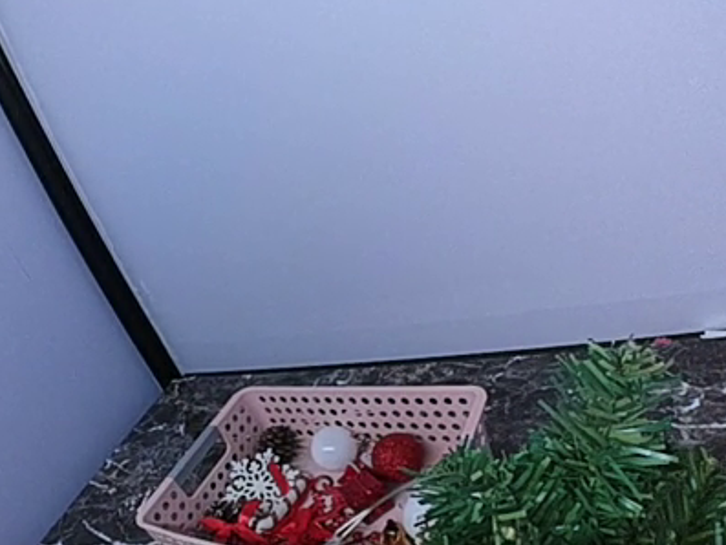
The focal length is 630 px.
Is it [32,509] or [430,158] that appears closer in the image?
[430,158]

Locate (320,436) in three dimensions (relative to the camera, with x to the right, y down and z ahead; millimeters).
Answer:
(-42, 167, 625)

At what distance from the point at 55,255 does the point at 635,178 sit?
0.77 meters

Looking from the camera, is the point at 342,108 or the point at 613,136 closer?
the point at 613,136

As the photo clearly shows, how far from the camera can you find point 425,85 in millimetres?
613

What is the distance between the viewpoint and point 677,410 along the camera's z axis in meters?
0.53

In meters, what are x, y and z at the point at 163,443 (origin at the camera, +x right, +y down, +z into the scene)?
(-0.268, 0.231, 0.795)

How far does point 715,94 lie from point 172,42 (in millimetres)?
585

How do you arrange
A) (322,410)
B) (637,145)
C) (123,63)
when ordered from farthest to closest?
(123,63) > (322,410) > (637,145)

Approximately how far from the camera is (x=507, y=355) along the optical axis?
71.0 cm

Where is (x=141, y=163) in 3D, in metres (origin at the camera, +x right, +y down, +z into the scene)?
(-0.293, -0.148, 0.793)

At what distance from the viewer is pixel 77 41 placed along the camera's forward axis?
2.354ft

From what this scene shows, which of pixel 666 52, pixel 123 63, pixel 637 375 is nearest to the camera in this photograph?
pixel 637 375

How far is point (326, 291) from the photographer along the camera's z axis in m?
0.80

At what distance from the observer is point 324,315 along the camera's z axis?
81.9 centimetres

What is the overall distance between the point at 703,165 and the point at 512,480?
19.29 inches

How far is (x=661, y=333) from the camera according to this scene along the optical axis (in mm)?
661

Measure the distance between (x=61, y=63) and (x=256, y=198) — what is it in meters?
0.34

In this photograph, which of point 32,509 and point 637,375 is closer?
point 637,375

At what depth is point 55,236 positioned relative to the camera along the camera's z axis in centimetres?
84.8

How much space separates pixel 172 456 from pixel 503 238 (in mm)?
491

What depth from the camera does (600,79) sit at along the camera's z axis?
0.55 meters

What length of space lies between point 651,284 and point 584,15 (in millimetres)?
291
